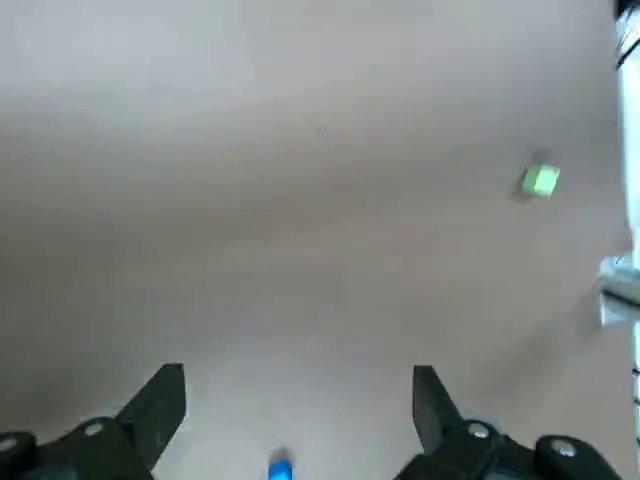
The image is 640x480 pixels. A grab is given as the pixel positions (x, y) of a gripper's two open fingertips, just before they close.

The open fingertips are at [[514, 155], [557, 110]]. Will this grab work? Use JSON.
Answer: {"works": false, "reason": "misses"}

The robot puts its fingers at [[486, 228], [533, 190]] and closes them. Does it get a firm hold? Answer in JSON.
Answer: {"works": false, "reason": "finger_hits_object"}

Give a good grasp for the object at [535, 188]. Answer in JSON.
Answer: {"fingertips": [[519, 174], [557, 185]]}

